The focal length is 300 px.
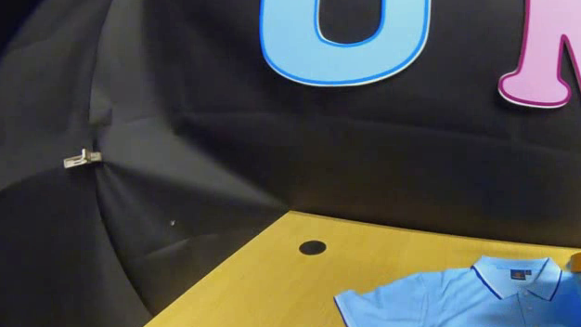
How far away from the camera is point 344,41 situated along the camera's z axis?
44.2cm

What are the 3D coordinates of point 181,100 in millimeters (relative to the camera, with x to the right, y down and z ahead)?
(-278, -174, 684)

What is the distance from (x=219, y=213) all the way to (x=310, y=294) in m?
0.378

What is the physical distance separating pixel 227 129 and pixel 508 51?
558 millimetres

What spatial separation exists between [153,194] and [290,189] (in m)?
0.355

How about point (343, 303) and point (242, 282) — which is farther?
point (242, 282)

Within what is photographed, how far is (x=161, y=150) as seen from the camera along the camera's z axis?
0.705 meters

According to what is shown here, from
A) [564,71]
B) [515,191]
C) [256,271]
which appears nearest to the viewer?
[564,71]

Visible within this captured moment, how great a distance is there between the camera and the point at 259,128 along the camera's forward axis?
61.1 centimetres

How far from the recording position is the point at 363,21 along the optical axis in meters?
0.417

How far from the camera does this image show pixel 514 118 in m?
0.359

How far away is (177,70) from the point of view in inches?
25.85

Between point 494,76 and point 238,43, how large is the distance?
0.461 m

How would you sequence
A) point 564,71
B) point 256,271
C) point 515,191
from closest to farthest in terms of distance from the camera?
point 564,71 < point 515,191 < point 256,271

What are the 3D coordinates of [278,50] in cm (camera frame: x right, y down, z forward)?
(-3.7, -22.6, 50.4)

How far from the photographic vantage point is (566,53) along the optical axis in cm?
27.0

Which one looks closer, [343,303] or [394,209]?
[343,303]

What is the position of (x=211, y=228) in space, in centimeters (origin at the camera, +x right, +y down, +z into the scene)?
(-21.6, 17.6, 74.7)

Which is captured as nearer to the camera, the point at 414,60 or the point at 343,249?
the point at 414,60

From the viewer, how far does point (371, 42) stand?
0.422 metres

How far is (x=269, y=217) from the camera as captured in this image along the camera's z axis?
74.2 centimetres

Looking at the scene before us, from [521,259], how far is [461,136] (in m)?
0.307

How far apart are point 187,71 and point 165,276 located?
0.520 meters
